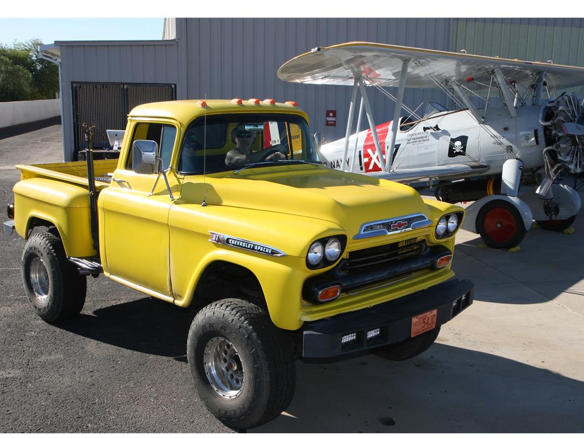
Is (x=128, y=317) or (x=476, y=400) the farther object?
(x=128, y=317)

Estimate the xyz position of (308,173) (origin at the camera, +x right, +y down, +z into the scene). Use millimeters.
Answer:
(141, -396, 5039)

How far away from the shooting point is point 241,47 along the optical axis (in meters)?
15.6

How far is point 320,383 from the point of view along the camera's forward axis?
4.86m

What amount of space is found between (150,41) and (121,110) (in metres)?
1.91

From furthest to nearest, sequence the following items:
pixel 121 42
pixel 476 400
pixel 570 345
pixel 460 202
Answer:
pixel 121 42 → pixel 460 202 → pixel 570 345 → pixel 476 400

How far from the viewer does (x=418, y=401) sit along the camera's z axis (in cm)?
448

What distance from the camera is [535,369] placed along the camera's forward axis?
16.5 feet

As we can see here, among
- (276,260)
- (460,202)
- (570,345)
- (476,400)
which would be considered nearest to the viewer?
(276,260)

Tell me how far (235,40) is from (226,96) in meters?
1.49

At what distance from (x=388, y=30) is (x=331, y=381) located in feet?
44.3

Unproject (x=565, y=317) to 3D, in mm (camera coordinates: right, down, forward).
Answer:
(3016, 1087, 6328)

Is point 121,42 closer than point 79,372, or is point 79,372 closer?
point 79,372

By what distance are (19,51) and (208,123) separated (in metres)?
54.6

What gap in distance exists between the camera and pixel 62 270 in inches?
223

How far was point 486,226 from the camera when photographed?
376 inches

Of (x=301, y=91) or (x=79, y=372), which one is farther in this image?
(x=301, y=91)

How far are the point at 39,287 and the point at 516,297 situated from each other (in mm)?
5492

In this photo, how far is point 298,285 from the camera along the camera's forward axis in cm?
363

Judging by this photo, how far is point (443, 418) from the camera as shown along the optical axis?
4207 millimetres

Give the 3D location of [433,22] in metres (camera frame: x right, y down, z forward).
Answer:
(4.11, -5.74, 16.83)

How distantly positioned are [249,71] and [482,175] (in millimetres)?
7629

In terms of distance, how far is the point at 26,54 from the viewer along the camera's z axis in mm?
52148
